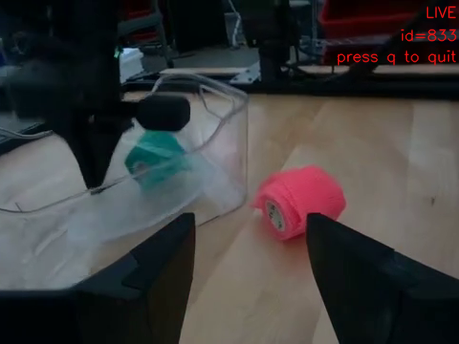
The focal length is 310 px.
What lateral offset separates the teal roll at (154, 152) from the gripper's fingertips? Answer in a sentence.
Lining my fingers up with the teal roll at (154, 152) takes a sideways move of 83 mm left.

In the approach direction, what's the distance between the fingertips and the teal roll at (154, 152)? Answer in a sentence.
Depth-wise, along the approach, the teal roll at (154, 152) lies in front of the fingers by 220 mm.

